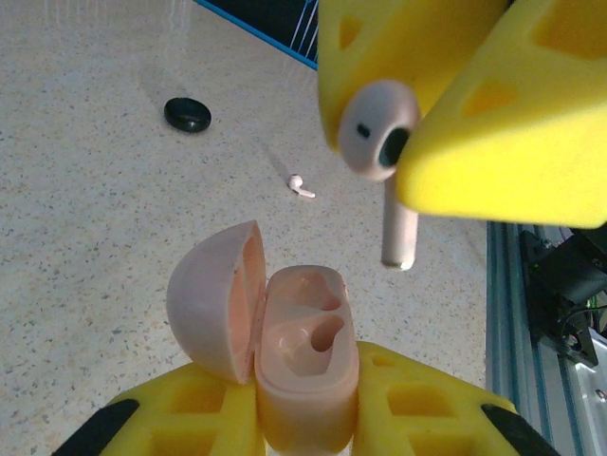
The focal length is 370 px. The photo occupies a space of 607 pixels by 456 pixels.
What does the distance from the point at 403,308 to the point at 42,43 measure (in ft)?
1.573

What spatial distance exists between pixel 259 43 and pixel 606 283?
2.048 ft

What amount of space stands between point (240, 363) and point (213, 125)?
0.394 meters

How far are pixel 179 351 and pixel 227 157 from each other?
0.724ft

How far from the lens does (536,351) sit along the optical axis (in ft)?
1.175

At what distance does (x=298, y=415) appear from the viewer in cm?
6.3

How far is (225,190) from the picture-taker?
352 mm

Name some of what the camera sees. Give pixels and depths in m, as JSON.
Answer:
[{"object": "speckled tabletop", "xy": [96, 219], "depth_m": 0.275}, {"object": "blue-edged metal rail", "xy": [516, 286], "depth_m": 0.426}, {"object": "round black puck", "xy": [188, 114], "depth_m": 0.386}, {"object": "whitish earbud", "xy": [378, 128], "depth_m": 0.054}, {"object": "pink charging case", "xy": [306, 361], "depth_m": 0.072}]

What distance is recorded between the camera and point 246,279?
7.7cm

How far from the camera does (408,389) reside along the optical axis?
0.067m

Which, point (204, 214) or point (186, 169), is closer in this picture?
point (204, 214)

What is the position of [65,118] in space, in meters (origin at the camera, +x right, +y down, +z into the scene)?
(-0.221, -0.101, 0.339)

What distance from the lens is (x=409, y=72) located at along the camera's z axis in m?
0.071

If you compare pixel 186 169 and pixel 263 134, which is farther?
pixel 263 134

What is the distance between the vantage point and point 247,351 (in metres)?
0.069

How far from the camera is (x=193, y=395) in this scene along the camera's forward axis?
68 mm

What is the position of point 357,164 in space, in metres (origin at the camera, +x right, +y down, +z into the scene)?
(0.008, -0.010, 0.058)

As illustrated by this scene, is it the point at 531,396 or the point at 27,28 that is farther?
the point at 27,28
